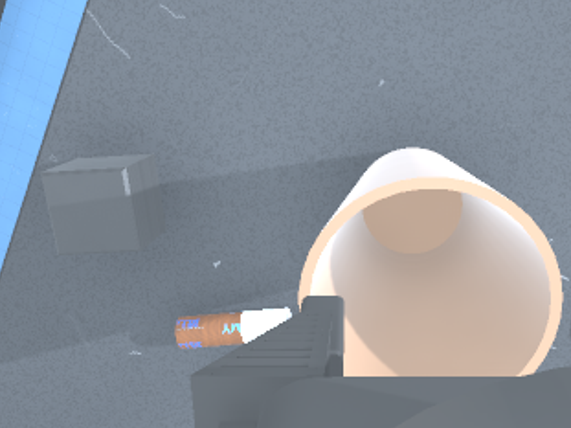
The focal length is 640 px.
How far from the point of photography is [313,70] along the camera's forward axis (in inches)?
10.26

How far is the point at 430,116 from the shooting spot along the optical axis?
0.846ft

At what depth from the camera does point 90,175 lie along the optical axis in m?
0.250

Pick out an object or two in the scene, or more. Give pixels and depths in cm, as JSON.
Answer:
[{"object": "battery", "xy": [226, 327], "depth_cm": 28.1}, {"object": "cup", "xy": [436, 274], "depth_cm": 24.6}]

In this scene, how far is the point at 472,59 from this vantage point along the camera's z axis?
0.250 meters

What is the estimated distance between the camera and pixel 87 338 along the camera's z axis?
308 mm

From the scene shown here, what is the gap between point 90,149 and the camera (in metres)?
0.283

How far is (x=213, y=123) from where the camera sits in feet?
0.894
